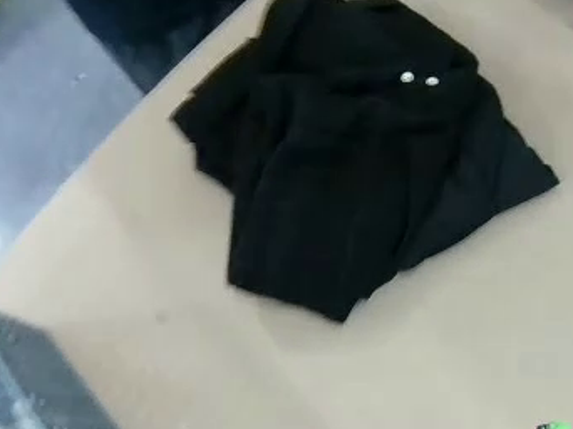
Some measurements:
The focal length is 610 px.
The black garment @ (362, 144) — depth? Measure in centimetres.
43.9 cm

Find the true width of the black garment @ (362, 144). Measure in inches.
8.9 in

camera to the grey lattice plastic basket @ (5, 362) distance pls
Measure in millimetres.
403 mm

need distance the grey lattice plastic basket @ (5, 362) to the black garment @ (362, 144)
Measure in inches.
12.5 in

